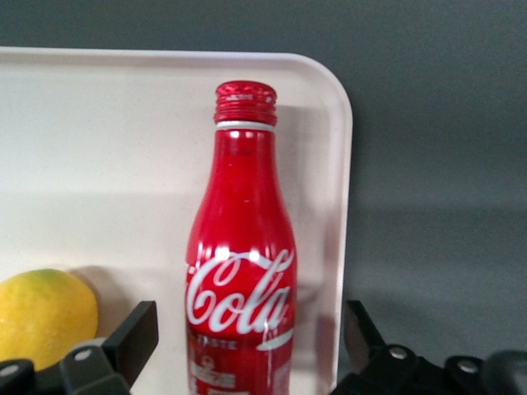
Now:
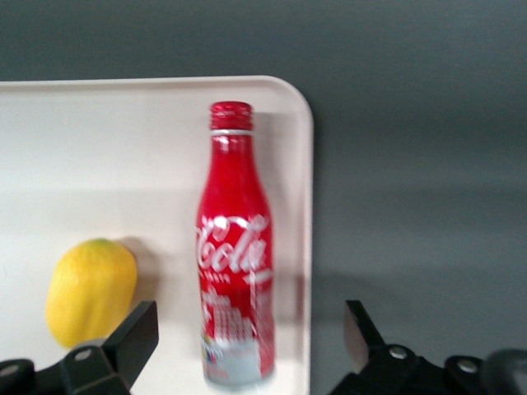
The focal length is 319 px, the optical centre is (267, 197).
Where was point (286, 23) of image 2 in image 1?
out of view
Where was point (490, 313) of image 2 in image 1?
out of view
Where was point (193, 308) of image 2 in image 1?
[174, 369]
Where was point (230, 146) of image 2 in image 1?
[242, 144]
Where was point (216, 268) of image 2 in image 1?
[214, 327]
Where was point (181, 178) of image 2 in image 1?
[169, 189]
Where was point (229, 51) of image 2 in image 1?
[243, 23]
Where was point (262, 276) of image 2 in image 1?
[281, 338]
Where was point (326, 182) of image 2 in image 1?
[366, 203]
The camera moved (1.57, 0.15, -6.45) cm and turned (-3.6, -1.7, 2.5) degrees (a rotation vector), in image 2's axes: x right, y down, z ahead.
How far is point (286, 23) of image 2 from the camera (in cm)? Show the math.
Match in image 1: out of view, so can't triangulate
Depth by eye ≈ 22.8 cm
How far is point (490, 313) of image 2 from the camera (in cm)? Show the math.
Match in image 1: out of view, so can't triangulate
Depth by eye ≈ 24.0 cm
